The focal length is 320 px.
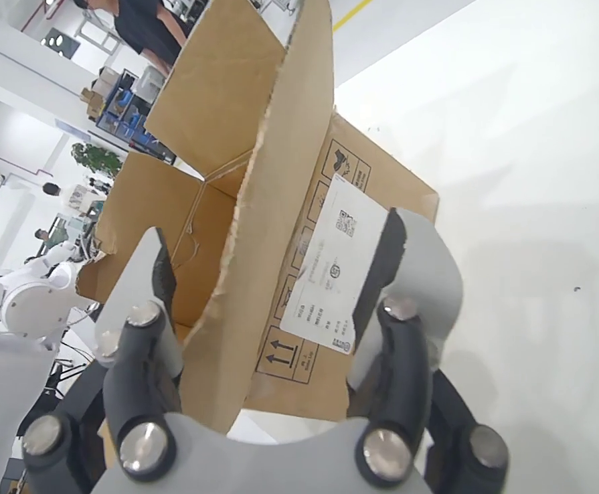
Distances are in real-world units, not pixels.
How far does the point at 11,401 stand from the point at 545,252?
25.77 inches

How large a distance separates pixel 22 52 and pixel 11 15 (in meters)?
1.24

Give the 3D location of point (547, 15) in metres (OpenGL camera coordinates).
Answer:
(0.256, 0.236, -0.312)

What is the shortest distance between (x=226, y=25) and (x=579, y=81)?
30.2cm

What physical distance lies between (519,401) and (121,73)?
708.7 centimetres

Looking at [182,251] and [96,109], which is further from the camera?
[96,109]

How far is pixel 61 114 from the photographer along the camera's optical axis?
540.3 cm

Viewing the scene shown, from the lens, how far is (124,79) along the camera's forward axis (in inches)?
214.76

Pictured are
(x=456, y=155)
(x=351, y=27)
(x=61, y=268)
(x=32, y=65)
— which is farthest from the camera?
(x=32, y=65)

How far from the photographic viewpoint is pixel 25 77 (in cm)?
500.8

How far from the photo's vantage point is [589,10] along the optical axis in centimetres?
27.9

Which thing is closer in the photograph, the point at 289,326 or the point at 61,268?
the point at 289,326

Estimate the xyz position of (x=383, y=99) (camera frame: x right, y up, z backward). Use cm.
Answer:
(12.5, 22.4, -48.4)

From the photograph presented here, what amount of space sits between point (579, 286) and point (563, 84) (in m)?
0.19

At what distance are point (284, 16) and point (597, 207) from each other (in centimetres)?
423.1

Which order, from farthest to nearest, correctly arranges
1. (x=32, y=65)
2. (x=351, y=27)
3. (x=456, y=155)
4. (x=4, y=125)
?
(x=4, y=125), (x=32, y=65), (x=351, y=27), (x=456, y=155)

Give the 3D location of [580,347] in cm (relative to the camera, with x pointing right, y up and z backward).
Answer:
(18.4, -6.6, -21.4)

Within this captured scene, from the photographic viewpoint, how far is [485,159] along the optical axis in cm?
31.8

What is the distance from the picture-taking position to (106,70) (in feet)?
17.71

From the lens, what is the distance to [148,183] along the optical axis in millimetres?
455

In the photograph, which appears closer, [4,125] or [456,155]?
[456,155]

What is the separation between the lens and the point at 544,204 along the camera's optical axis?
0.26m

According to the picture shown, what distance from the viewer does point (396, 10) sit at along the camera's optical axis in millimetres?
1745
